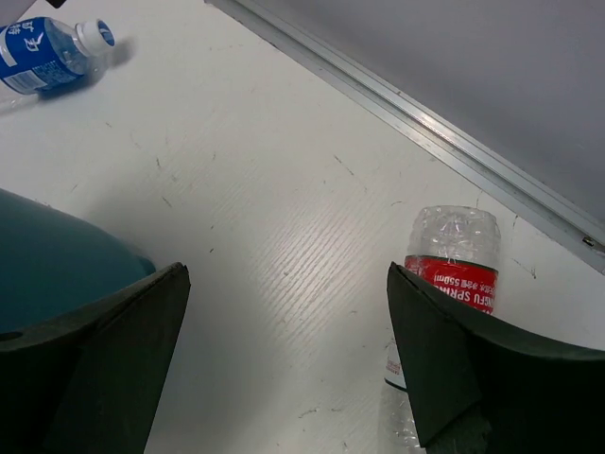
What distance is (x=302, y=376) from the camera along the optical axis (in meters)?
0.302

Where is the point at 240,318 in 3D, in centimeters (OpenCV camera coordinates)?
(-5.4, 7.4, 32.2)

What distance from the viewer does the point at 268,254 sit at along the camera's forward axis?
328mm

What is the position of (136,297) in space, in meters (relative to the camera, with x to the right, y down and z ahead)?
(-0.047, 0.018, 0.105)

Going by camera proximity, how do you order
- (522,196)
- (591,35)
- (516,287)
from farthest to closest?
(522,196)
(516,287)
(591,35)

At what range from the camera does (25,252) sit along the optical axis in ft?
0.643

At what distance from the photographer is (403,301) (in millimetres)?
128

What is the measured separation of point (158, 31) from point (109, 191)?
0.613ft

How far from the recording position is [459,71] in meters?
0.303

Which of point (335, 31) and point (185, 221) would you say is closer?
point (185, 221)

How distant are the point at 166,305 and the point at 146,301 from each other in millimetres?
17

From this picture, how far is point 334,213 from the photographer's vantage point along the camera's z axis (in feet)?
1.065

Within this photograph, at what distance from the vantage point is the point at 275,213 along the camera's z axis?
1.100 ft

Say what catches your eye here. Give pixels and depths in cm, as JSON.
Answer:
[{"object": "blue label", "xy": [43, 52], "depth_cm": 36.2}]

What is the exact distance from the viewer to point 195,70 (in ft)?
1.265

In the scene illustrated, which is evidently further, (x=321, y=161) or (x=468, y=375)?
(x=321, y=161)

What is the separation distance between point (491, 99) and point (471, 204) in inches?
3.44

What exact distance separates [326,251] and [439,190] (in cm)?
10.8
